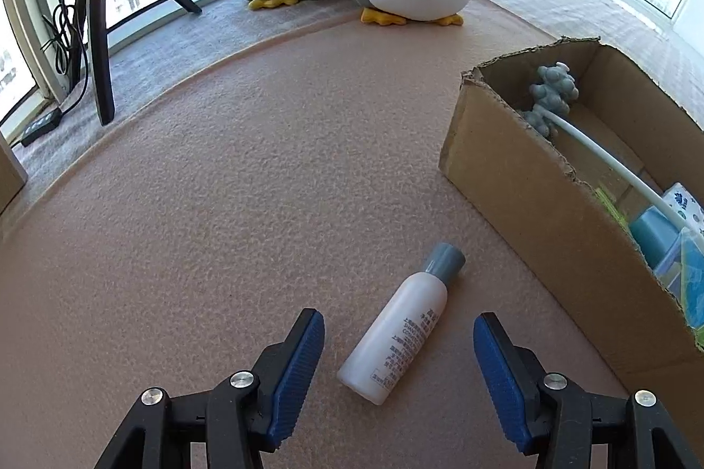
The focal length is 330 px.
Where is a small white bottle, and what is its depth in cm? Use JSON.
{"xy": [400, 335], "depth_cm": 11.7}
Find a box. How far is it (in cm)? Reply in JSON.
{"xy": [551, 187], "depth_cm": 11.3}
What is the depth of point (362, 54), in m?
0.23
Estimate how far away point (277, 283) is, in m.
0.14
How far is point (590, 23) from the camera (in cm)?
39.7
